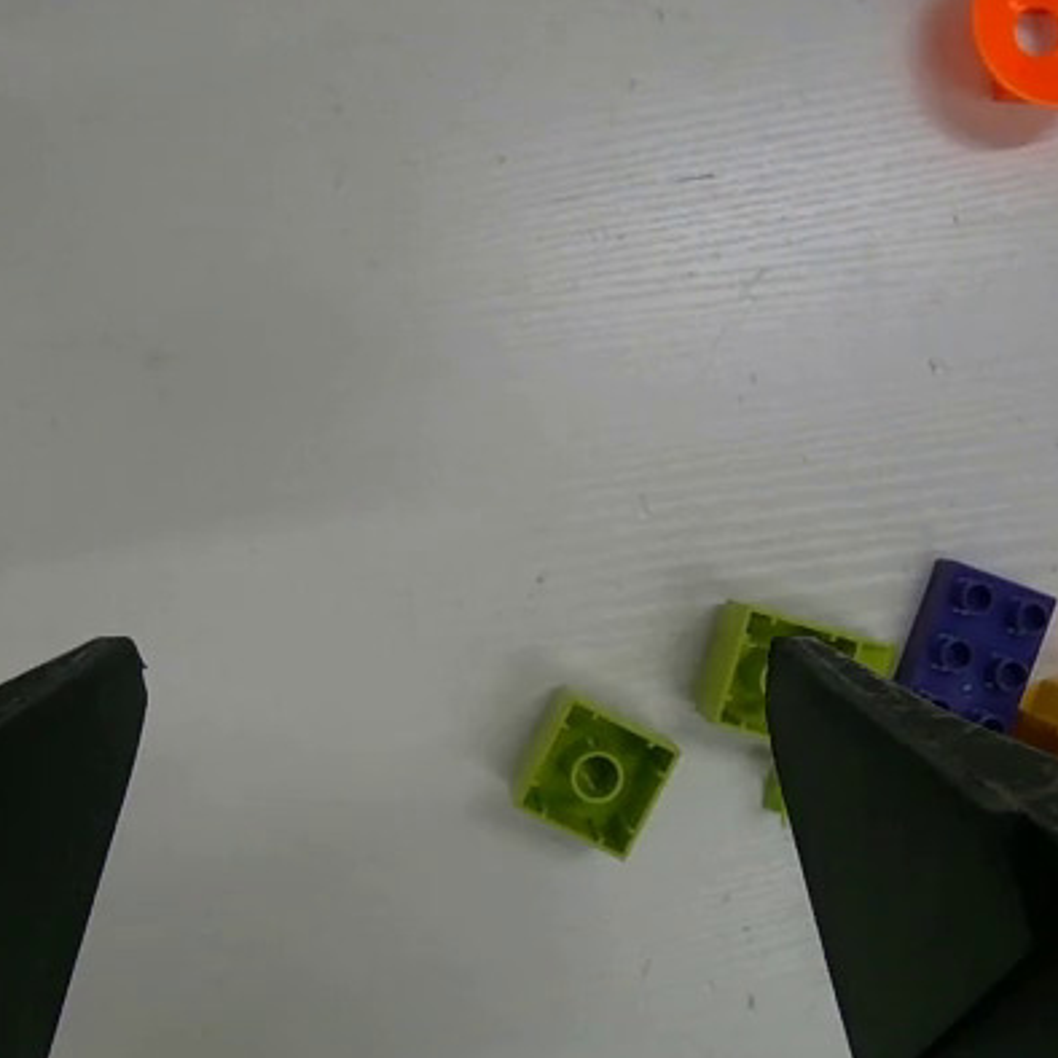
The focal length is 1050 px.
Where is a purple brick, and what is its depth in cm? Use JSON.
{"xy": [978, 629], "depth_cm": 27.8}
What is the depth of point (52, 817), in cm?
12.1
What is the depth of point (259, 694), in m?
0.278
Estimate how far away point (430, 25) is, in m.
0.273
